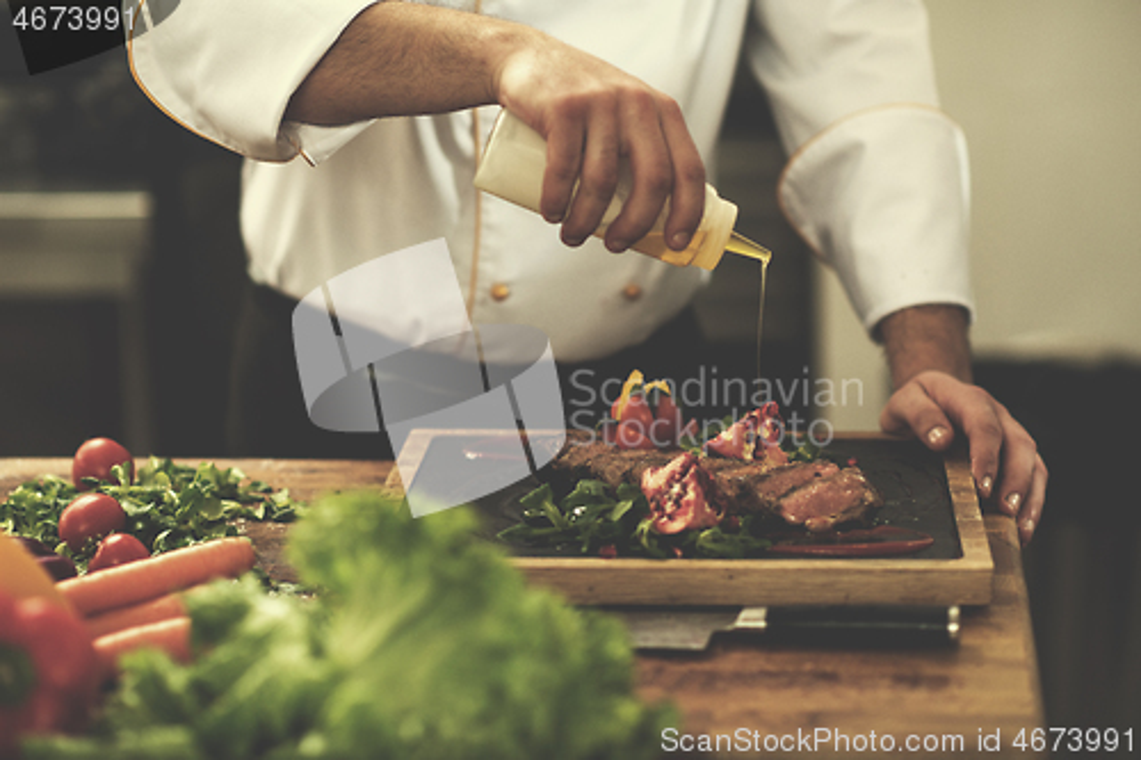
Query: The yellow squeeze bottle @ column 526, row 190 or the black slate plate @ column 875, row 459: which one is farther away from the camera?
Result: black slate plate
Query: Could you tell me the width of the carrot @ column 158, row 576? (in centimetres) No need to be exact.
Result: 2
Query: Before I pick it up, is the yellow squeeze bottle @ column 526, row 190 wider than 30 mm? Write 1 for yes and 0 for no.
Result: 1
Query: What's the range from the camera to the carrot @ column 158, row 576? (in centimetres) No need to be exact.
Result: 95
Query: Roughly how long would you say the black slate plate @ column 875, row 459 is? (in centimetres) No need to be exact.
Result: 35
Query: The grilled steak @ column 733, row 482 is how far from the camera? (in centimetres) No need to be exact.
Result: 108
